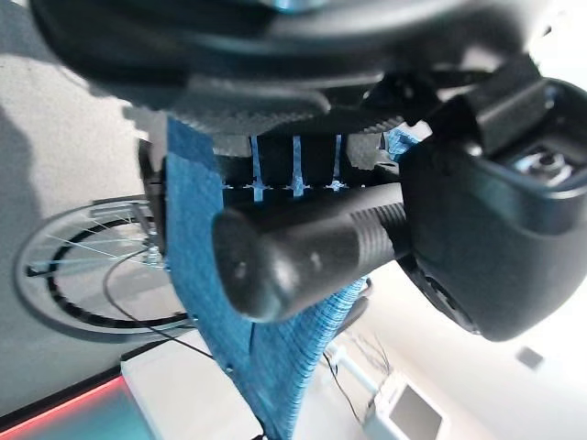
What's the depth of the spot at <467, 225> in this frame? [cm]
Around 7.1 centimetres.
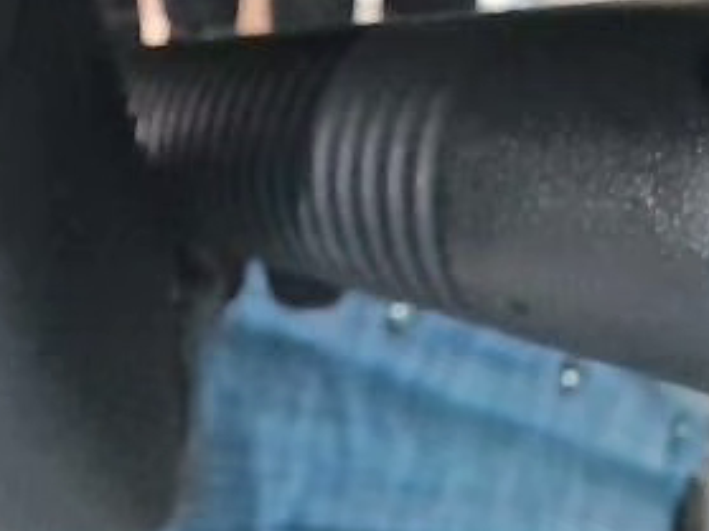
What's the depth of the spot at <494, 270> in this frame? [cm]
Around 7.3 centimetres.
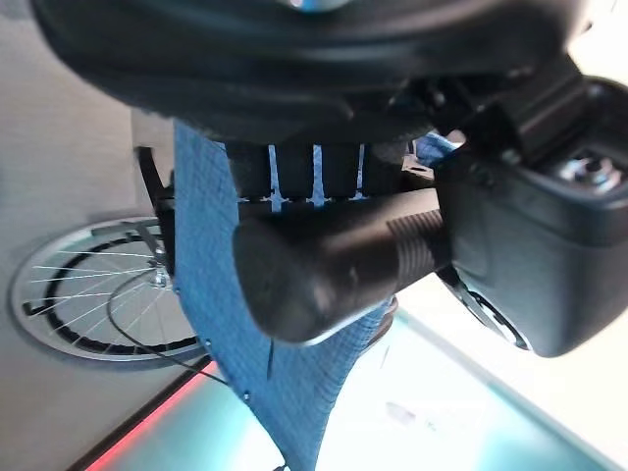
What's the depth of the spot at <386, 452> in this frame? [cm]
Around 117.1 centimetres.
